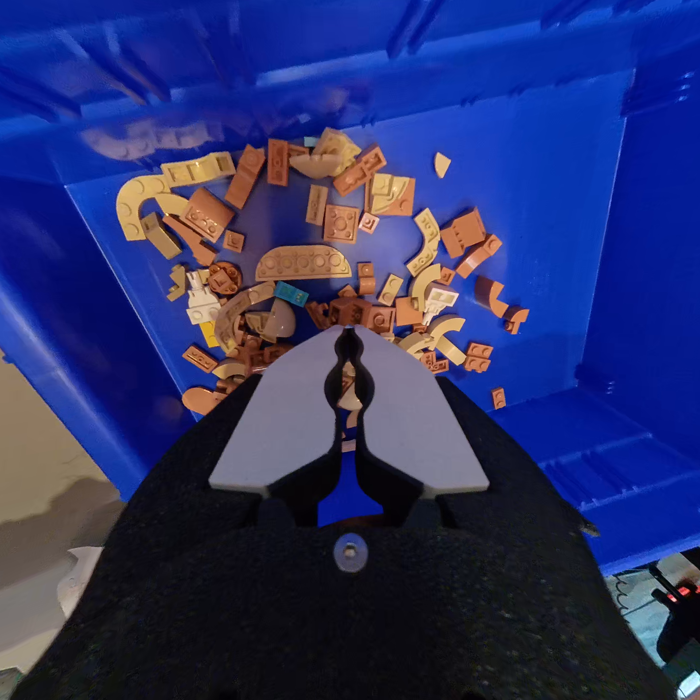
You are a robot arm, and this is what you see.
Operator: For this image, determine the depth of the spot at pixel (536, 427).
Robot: ~19.6 cm
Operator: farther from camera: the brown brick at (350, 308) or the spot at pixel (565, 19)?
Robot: the brown brick at (350, 308)
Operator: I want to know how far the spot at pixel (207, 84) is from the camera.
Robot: ~7.7 cm
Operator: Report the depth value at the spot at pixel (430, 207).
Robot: ~14.9 cm
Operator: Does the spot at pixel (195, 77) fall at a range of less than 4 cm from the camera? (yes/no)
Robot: no
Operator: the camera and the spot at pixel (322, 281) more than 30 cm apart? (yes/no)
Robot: no
